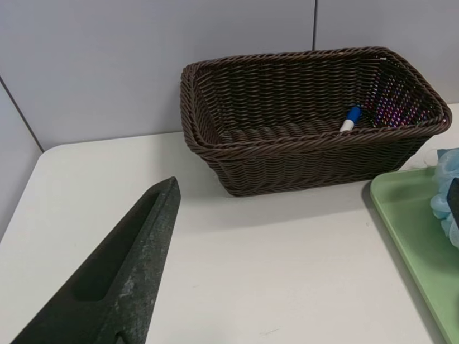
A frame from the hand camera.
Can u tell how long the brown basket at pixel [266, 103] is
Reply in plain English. Roughly 0.290 metres at its longest.
